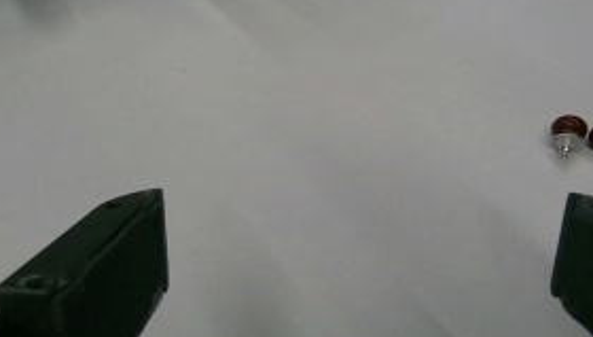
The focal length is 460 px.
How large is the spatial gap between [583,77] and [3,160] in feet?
0.77

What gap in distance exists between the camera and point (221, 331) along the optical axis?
0.430 feet

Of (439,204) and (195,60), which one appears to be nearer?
(439,204)

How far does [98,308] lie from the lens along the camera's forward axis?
6.5cm

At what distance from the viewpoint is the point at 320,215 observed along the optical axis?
15.2cm

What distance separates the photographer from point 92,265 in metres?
0.06

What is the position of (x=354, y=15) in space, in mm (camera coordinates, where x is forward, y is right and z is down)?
(224, 29, -74)

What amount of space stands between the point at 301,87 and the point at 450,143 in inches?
2.57

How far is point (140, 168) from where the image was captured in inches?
6.89

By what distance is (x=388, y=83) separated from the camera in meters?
0.19

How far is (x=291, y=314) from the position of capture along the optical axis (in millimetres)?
132

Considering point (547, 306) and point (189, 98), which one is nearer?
point (547, 306)

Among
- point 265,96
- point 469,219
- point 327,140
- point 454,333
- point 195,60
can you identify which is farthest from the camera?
point 195,60

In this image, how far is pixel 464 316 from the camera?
0.411ft

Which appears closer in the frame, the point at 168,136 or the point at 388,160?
the point at 388,160

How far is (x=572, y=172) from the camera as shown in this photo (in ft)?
0.50

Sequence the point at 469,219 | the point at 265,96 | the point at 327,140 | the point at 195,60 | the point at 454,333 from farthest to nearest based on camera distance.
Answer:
the point at 195,60
the point at 265,96
the point at 327,140
the point at 469,219
the point at 454,333

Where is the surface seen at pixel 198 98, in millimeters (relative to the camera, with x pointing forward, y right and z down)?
(197, -41, -30)

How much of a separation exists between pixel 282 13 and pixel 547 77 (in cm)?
12.5

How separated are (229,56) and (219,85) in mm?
21

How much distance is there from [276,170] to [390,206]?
1.70 inches

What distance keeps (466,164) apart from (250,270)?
0.270 ft

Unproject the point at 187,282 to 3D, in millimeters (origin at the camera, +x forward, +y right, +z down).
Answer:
(142, -33, 35)
